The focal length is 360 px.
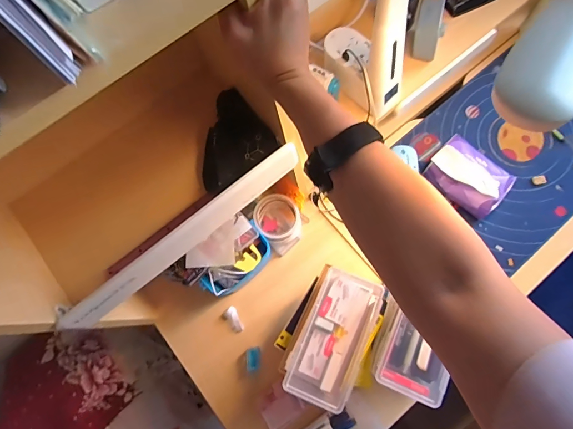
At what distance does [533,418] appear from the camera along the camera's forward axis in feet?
0.591

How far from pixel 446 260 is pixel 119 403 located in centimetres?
95.2

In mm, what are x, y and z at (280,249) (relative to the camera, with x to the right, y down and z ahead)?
(-11, 75, 760)

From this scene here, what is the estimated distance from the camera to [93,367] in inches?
35.00

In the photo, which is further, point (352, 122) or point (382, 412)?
point (382, 412)

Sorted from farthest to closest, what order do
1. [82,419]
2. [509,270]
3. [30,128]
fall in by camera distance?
[82,419]
[509,270]
[30,128]

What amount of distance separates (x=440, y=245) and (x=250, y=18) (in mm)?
232

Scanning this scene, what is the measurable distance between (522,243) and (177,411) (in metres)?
0.909

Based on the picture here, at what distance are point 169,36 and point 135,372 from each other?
2.844 feet

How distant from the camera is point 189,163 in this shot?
0.620 m

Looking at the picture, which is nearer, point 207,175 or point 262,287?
point 207,175

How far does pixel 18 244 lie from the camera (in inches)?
22.37

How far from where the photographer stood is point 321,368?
1.806ft

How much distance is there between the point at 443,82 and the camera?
740 mm

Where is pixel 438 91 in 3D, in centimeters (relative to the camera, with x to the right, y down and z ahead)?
(33.8, -27.4, 76.0)

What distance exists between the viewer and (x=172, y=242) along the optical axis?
0.532 m

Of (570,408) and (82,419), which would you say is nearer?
(570,408)

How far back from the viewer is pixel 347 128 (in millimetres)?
293

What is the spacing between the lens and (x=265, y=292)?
29.64 inches

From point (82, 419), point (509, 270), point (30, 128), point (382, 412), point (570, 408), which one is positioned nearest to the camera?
point (570, 408)

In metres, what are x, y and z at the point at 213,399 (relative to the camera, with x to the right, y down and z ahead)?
(-0.138, 0.358, 0.709)

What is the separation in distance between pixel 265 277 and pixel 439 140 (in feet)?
1.632

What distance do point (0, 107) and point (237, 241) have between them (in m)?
0.452
